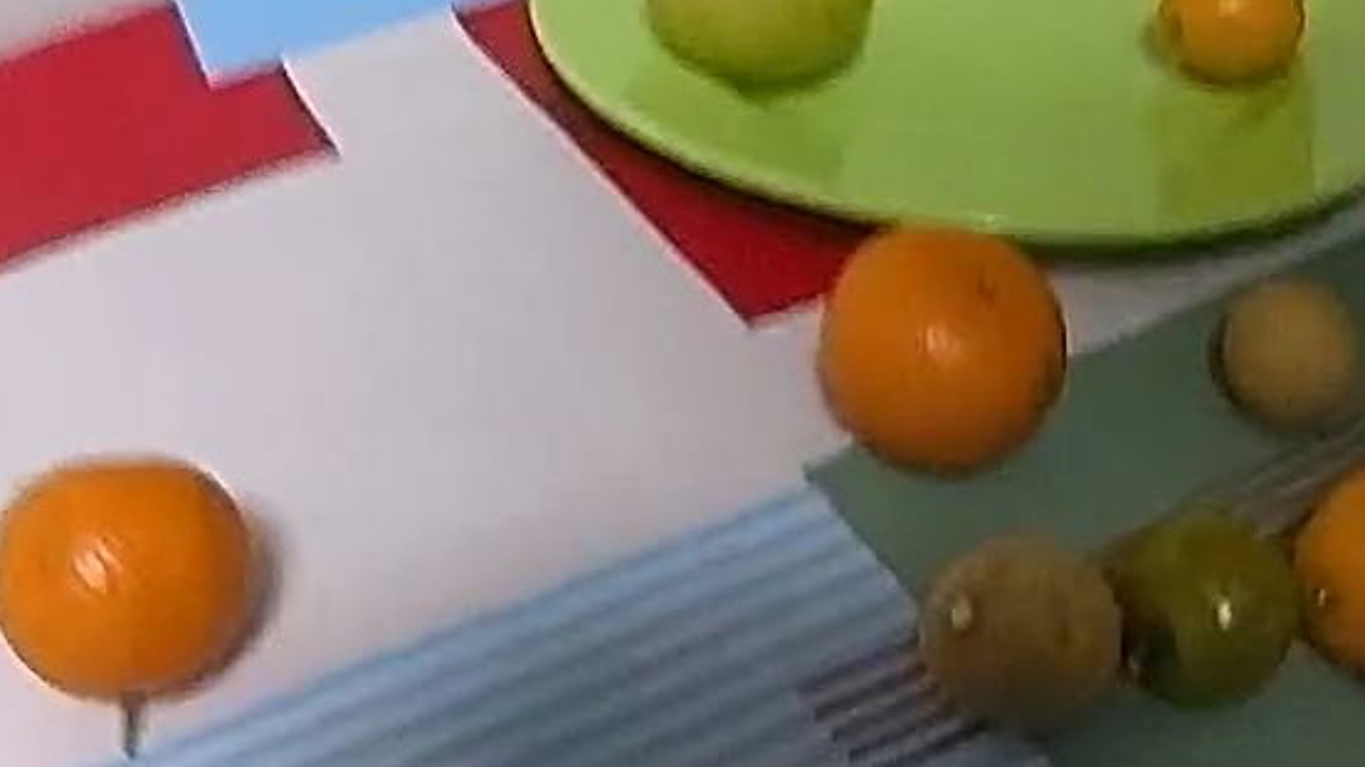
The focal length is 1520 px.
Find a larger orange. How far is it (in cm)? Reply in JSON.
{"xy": [944, 341], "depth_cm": 23.1}
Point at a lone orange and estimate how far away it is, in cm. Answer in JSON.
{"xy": [124, 568], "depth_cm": 20.9}
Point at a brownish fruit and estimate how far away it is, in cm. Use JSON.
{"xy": [1023, 637], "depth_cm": 19.8}
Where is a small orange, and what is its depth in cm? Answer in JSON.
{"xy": [1228, 11], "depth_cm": 31.3}
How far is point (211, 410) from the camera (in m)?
0.28
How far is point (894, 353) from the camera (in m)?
0.23
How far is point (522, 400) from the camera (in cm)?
27.3
